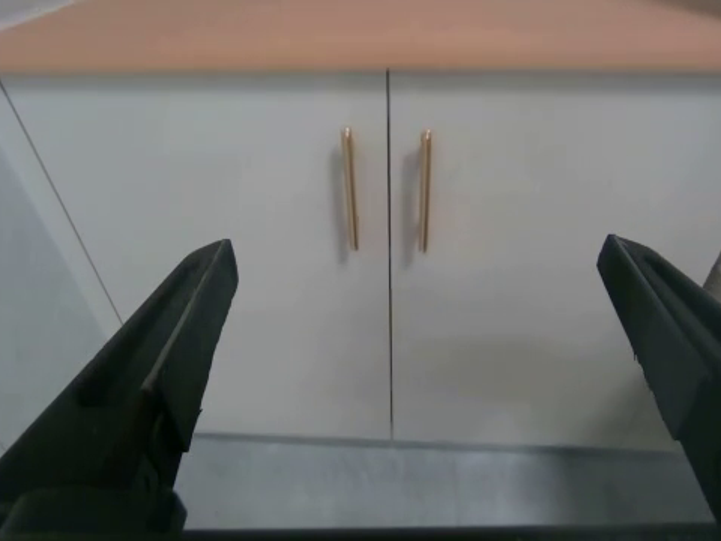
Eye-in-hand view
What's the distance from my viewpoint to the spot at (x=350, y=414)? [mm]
approx. 812 mm

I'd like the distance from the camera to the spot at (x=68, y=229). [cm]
approx. 59.4 cm

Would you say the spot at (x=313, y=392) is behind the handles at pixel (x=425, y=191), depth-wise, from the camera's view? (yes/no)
yes

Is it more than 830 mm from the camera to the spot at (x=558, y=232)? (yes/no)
no

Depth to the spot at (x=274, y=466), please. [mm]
approx. 948 mm

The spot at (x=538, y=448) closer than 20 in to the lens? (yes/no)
no

